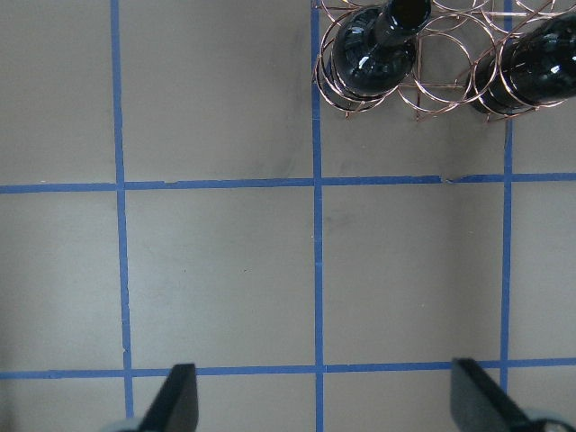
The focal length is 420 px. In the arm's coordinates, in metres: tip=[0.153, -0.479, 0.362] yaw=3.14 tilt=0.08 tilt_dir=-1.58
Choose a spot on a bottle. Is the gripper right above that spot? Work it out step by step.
Bottle: at (538, 60)
Spot straight below the gripper: (300, 258)
Gap right in the picture ≈ 0.205 m
Gap up in the picture ≈ 0.187 m
Picture right, in the arm's axes = (cos(yaw), sin(yaw)) = (cos(3.14), sin(3.14)) = (-1.000, 0.002)
Picture up, in the arm's axes = (-sin(yaw), cos(yaw)) = (-0.002, -1.000)
Move = gap right · picture right + gap up · picture up = 0.205 · (-1.000, 0.002) + 0.187 · (-0.002, -1.000) = (-0.205, -0.187) m
Goal = tip + move = (0.153, -0.479) + (-0.205, -0.187) = (-0.052, -0.666) m
Distance to move = √((-0.205)² + (-0.187)²) = 0.277 m
Lined up (within 0.02 m)? 0.277 ≥ 0.02, so no
